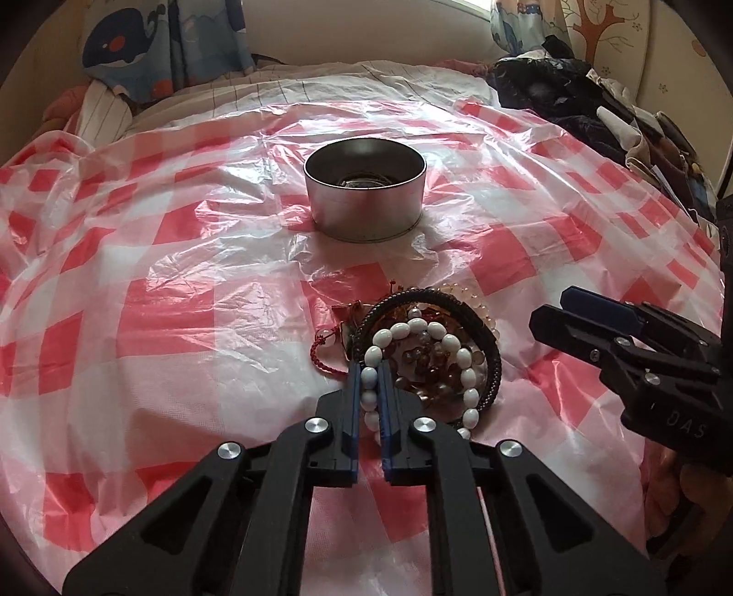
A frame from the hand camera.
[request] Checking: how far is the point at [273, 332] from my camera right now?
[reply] About 14.2 cm
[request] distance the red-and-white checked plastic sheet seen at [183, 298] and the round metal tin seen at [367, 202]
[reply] About 13.3 cm
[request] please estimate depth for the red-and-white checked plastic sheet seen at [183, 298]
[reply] About 13.8 cm
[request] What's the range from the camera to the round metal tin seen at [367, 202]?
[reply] About 18.7 cm
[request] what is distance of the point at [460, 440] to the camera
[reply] About 6.9 cm
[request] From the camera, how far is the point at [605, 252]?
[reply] About 19.2 cm
